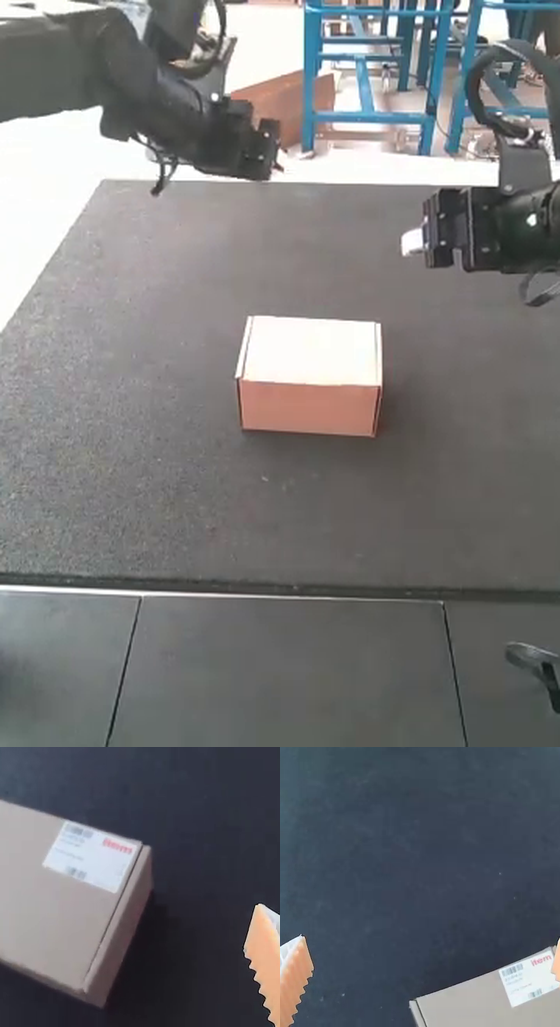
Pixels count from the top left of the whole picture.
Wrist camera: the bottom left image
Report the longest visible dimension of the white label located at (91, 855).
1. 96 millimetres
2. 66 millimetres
2. 66 millimetres
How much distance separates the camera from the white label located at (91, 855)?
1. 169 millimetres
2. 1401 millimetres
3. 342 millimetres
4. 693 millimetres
3. 342 millimetres
